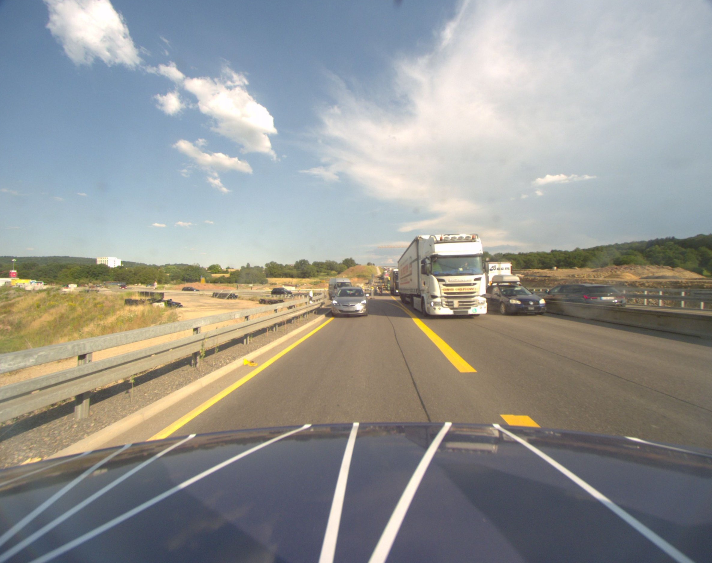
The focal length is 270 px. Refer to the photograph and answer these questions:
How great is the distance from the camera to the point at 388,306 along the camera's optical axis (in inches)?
821

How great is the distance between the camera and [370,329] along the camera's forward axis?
9.97m

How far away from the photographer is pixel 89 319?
34786 millimetres

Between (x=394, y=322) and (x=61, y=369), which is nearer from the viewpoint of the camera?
(x=61, y=369)

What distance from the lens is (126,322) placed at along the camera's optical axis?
23.1m

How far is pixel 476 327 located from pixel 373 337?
4111 millimetres

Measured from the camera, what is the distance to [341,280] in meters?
31.3

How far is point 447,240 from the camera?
12043mm

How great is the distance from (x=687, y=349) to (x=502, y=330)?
4112mm

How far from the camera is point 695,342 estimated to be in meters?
6.97

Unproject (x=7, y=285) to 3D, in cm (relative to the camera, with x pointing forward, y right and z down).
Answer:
(7320, -9339, 119)

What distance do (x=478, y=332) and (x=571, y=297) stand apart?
739cm

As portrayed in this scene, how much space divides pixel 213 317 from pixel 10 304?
72753 mm

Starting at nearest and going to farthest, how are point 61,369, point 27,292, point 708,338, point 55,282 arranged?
point 61,369 < point 708,338 < point 27,292 < point 55,282

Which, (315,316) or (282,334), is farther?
(315,316)

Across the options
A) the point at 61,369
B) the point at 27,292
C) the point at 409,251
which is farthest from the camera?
the point at 27,292

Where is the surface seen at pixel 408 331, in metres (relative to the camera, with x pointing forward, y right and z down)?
(9.40, 1.83, 1.75)

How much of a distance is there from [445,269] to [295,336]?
8561 mm

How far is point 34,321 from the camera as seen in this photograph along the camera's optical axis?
1856 inches

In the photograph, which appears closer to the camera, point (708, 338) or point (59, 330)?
point (708, 338)

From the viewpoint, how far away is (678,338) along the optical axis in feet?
24.5

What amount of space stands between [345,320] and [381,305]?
9.89 m

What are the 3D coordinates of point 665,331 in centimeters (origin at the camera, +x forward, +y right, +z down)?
(781, 895, 143)
